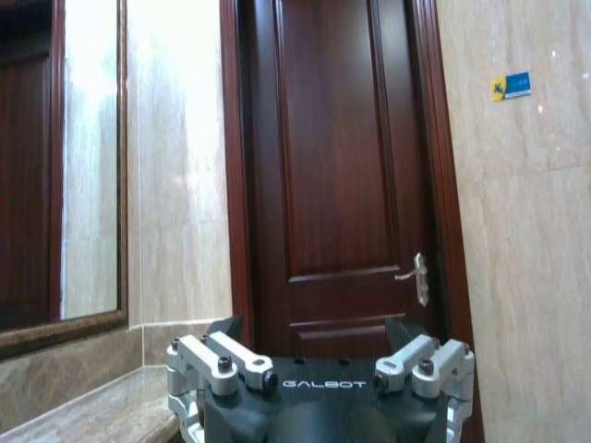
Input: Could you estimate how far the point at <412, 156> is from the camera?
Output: 1180 mm
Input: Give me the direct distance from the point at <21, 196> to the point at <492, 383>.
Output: 2025 mm
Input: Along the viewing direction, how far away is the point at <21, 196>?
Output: 1372 mm
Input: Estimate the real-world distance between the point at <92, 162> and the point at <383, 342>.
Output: 1307 mm
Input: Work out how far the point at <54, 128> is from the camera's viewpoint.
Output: 1282 mm
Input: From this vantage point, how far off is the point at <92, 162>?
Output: 1249 mm
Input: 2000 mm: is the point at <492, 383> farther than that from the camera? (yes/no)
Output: no
